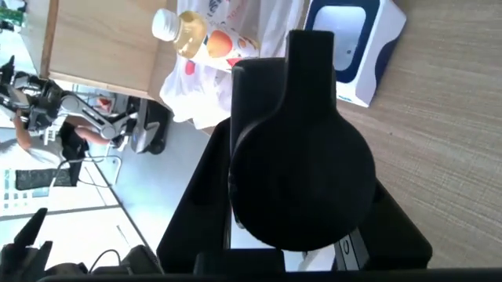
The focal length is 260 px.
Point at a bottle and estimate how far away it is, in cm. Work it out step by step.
Position in the image: (208, 42)
Endpoints: (196, 61), (212, 22)
Size in pixels = √((212 - 196)² + (61 - 22)²) = 42 px
Physical size ≈ 6.3 cm
Distance from the camera = focal length · physical size / size in pixels = 260 · 6.3 / 42 = 39.0 cm
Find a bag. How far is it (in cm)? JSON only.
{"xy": [196, 91], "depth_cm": 42.6}
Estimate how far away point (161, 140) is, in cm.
217.4
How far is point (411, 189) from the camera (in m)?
0.270
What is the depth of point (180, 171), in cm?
194.2
